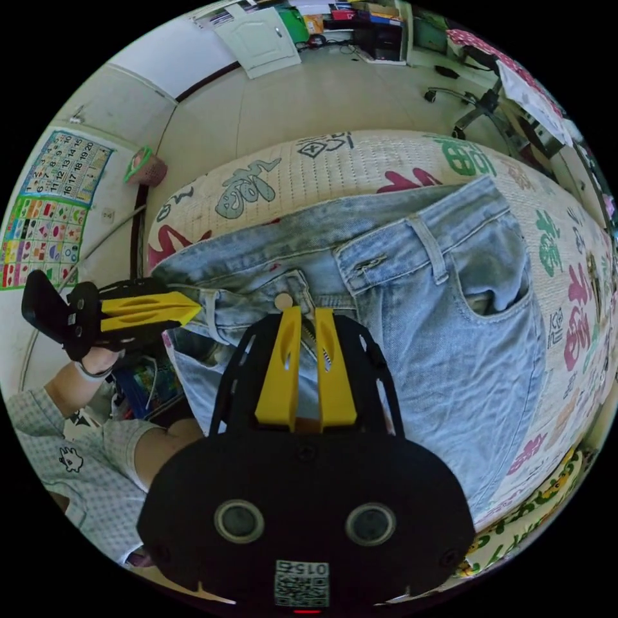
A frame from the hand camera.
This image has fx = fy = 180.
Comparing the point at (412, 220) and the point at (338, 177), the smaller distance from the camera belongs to the point at (412, 220).
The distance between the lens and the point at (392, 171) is 157mm.
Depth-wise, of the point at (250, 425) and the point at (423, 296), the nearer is the point at (250, 425).
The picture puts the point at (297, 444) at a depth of 46mm.
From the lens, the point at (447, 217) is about 140mm away.
